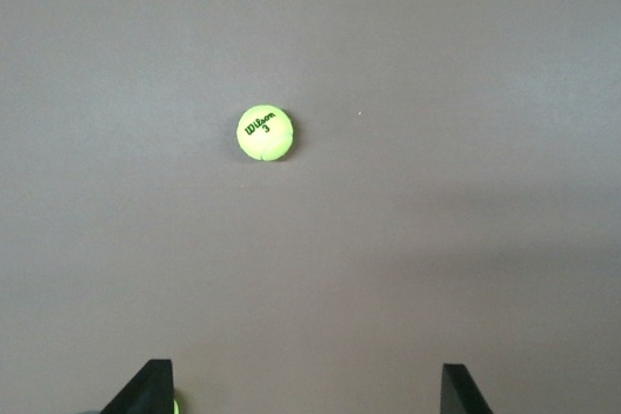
Determine whether the ball at column 266, row 129 is wider than 10 cm. Yes or no?
no

